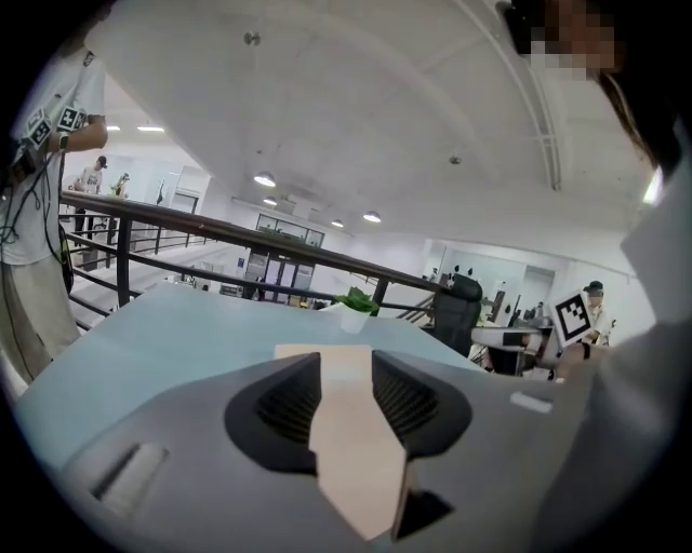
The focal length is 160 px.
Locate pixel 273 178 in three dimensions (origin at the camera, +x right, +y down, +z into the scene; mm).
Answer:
(-1719, -2123, 3157)

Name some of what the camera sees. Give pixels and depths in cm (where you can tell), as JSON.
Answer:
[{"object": "folder", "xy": [356, 443]}, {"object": "plant", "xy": [354, 305], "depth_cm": 56.4}, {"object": "table", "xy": [162, 335]}, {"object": "dark railing", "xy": [162, 229]}]

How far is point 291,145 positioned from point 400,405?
4.48m

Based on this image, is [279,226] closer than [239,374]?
No

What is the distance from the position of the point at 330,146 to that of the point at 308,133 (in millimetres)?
555

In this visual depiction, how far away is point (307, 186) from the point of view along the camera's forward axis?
4.89 meters

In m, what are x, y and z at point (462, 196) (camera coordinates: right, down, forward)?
(2.636, -1.813, 3.166)

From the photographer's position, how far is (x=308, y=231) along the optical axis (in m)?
6.30

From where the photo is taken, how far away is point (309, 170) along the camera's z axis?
404.2cm

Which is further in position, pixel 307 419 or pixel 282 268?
pixel 282 268

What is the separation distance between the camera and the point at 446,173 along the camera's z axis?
2.94 meters

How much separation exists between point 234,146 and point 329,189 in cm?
302.9

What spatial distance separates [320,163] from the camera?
3719mm

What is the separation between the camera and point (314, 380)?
0.321 feet

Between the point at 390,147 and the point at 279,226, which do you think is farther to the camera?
the point at 279,226

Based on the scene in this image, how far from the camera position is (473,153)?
2152 millimetres

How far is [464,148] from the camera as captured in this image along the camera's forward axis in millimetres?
2139

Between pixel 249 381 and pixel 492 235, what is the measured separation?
391.4cm
